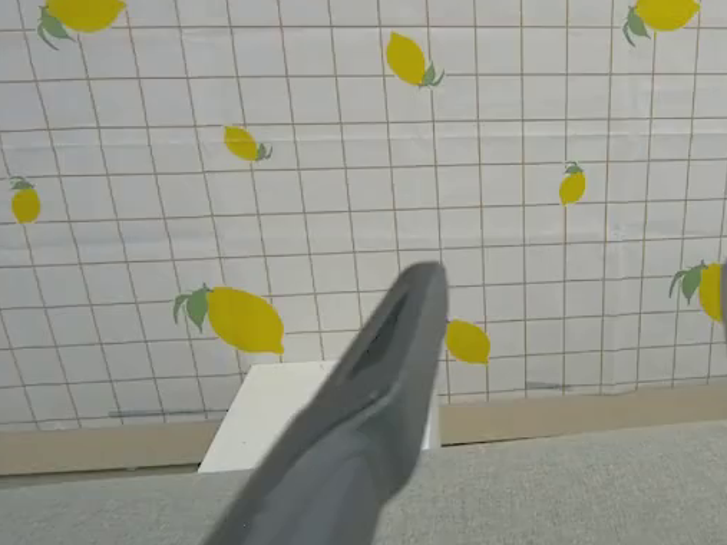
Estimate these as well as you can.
Is the point at (686, 390) more distant from the camera than 70 centimetres? True or false? -> True.
Tell me how far into the scene the point at (561, 324) sits, measured from the camera. Give it in centimeters. -> Around 87.9 centimetres.
Range to the point at (554, 70) (centimeters)? -> Around 75.3 centimetres.
Say the depth of the point at (86, 412). Give it in centimeters. -> Approximately 99.3 centimetres.
What's the depth to the point at (336, 141) (centimeters)? -> Roughly 81.4 centimetres.
